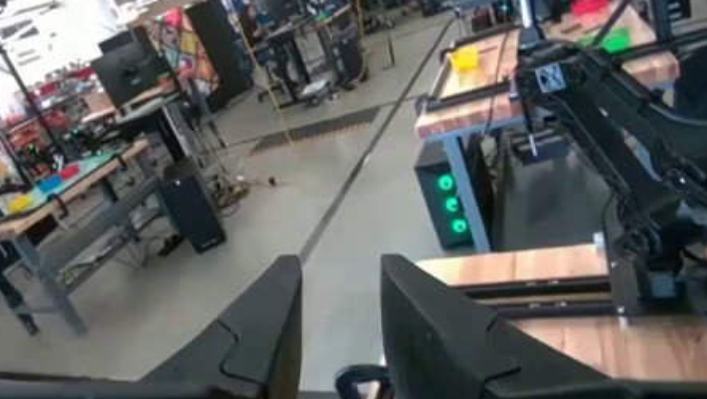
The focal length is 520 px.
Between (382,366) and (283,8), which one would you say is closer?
(382,366)

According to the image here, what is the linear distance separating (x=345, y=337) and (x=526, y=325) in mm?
1605

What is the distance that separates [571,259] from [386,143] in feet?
11.648

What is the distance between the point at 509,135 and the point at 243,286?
1.767 m

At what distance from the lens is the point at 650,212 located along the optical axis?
69.3 cm

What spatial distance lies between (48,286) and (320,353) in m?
1.917

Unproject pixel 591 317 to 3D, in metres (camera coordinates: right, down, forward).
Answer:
(0.347, 0.172, 0.797)

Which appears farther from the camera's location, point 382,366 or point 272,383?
point 382,366

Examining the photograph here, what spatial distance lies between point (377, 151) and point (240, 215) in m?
1.244

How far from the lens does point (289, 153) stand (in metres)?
5.092

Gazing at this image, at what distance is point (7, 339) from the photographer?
351.2cm

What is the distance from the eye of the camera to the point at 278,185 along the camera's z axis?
440.9 cm

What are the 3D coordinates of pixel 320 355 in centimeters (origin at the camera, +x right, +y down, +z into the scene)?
(-15.4, 68.8, 228.4)

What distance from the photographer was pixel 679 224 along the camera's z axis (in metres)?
0.687

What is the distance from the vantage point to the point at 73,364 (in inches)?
113.89

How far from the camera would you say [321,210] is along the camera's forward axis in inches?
143.56

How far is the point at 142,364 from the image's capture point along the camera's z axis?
2.679m

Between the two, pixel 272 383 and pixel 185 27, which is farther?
pixel 185 27

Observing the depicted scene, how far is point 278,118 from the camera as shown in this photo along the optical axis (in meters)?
6.342

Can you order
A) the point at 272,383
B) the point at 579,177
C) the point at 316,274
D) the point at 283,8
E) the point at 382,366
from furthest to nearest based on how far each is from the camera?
the point at 283,8, the point at 316,274, the point at 579,177, the point at 382,366, the point at 272,383

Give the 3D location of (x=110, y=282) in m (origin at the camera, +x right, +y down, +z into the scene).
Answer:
(-1.879, 0.639, 3.795)

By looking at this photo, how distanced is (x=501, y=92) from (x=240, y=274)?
204.1 cm

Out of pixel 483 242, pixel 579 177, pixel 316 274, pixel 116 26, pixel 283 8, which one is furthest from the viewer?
pixel 283 8
